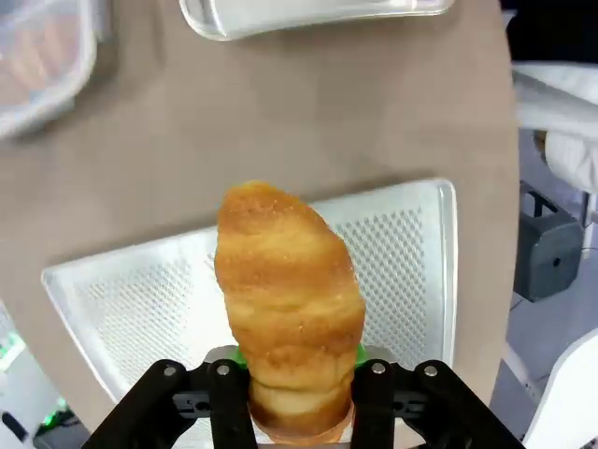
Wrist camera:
How much distance separates the camera from the tray @ column 402, row 253 (centimetres)? A rough figure will do.

approximately 30 cm

What's the distance to the bread @ column 291, row 282 from the camera position (centimetres)? A rough figure will do.

approximately 10 cm

Next, the distance between the bread @ column 291, row 282 and the tray @ column 402, row 253. In centimetres, please. A rough figure will do.

approximately 23 cm

Tell me how far into the scene point column 337, row 65 sits, measured from the camera. In centimetres, please. A rough figure will do.

approximately 24 cm

